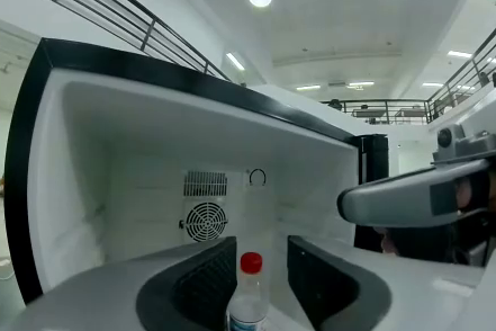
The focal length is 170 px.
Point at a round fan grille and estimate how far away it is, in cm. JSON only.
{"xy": [207, 222], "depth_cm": 30.4}
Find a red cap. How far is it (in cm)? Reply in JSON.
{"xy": [252, 261], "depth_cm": 21.7}
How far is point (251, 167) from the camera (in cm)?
38.9
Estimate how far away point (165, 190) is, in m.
0.274
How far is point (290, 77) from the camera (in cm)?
732.6
